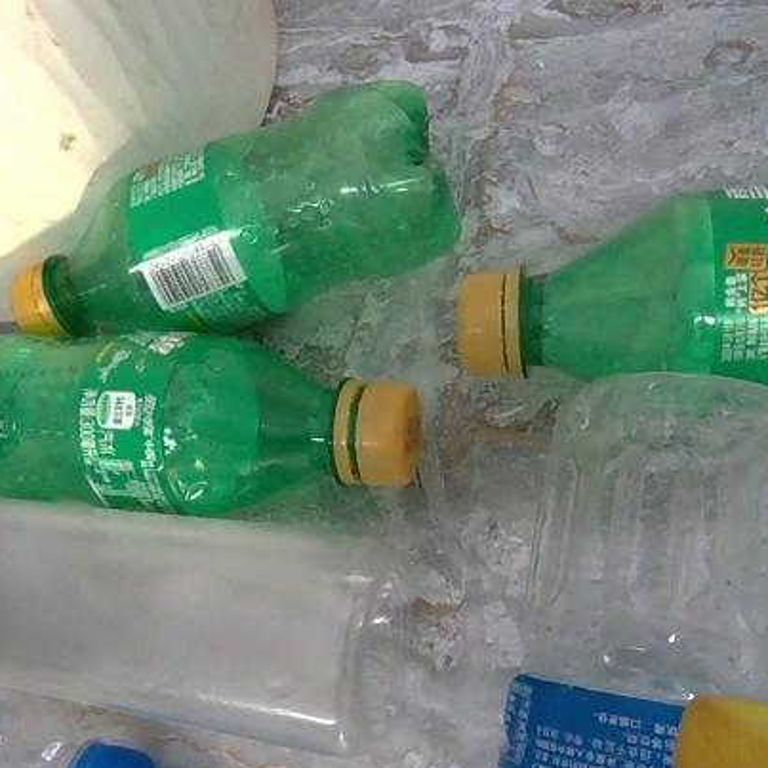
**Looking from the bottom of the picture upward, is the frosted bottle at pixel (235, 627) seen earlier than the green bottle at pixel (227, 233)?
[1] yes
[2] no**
[1]

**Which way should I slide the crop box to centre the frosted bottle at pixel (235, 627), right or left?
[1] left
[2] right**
[1]

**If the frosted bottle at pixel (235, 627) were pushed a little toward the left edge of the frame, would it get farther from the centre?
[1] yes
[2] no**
[1]

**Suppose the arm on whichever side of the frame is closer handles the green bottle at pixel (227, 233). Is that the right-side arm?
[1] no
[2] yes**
[1]

